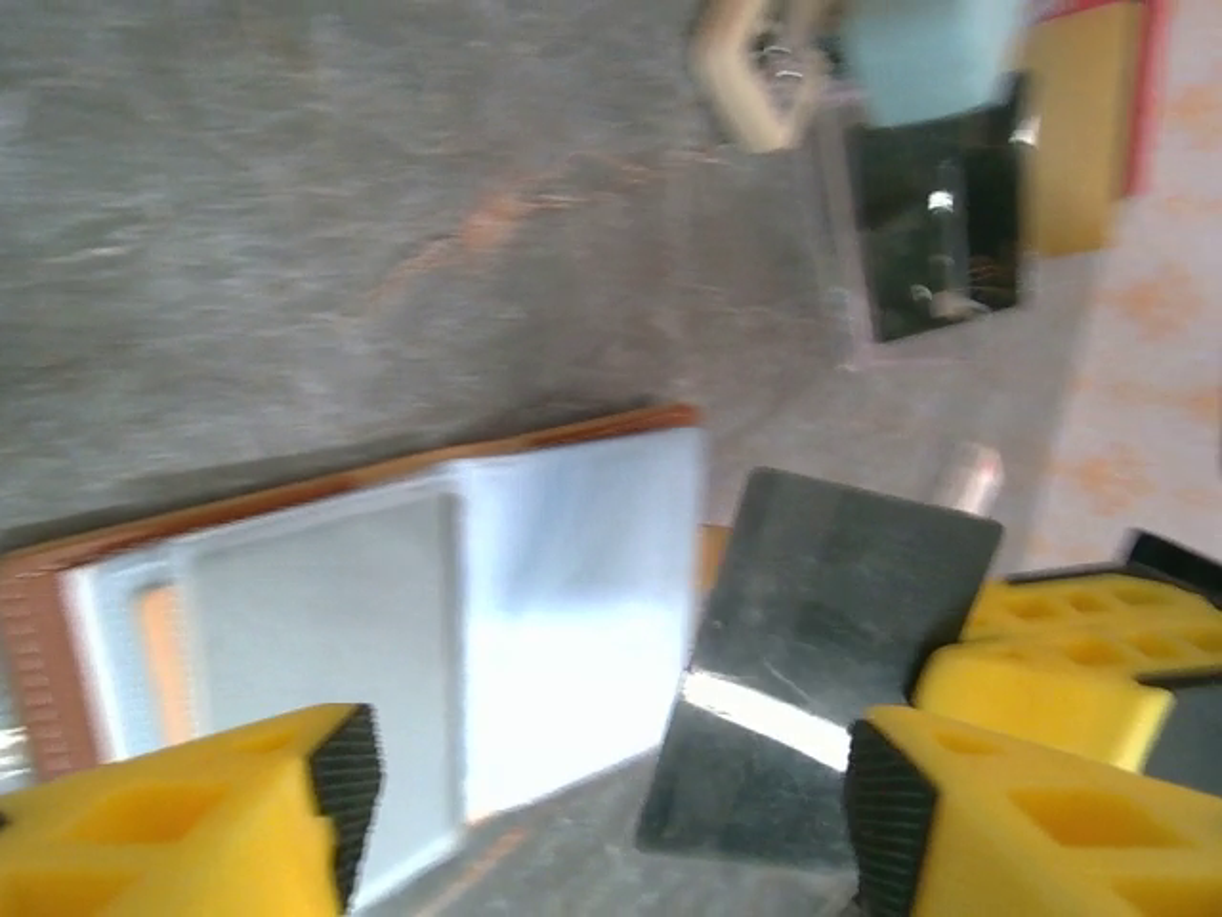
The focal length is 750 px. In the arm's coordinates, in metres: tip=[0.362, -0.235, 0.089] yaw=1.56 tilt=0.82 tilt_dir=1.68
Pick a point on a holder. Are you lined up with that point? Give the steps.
Holder: pixel (382, 621)
Where the gripper would land if lowered vertically: (334, 554)
Gap right in the image ≈ 0.007 m
Gap up in the image ≈ -0.018 m
Image right, in the arm's axes = (cos(yaw), sin(yaw)) = (cos(1.56), sin(1.56)) = (0.011, 1.000)
Image up, in the arm's axes = (-sin(yaw), cos(yaw)) = (-1.000, 0.011)
Move = gap right × image right + gap up × image up = 0.007 × (0.011, 1.000) + (-0.018) × (-1.000, 0.011) = (0.018, 0.007) m
Target = tip + move = (0.362, -0.235) + (0.018, 0.007) = (0.380, -0.228) m
Length of the move = √(0.018² + 0.007²) = 0.019 m
Lined up (within 0.02 m)? 0.019 < 0.02, so yes
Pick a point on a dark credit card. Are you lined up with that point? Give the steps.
Dark credit card: pixel (821, 660)
Where the gripper would land if lowered vertically: (334, 554)
Gap right in the image ≈ 0.063 m
Gap up in the image ≈ -0.024 m
Image right, in the arm's axes = (cos(yaw), sin(yaw)) = (cos(1.56), sin(1.56)) = (0.011, 1.000)
Image up, in the arm's axes = (-sin(yaw), cos(yaw)) = (-1.000, 0.011)
Move = gap right × image right + gap up × image up = 0.063 × (0.011, 1.000) + (-0.024) × (-1.000, 0.011) = (0.025, 0.063) m
Target = tip + move = (0.362, -0.235) + (0.025, 0.063) = (0.387, -0.172) m
Length of the move = √(0.025² + 0.063²) = 0.068 m
Lined up (within 0.02 m)? 0.068 ≥ 0.02, so no
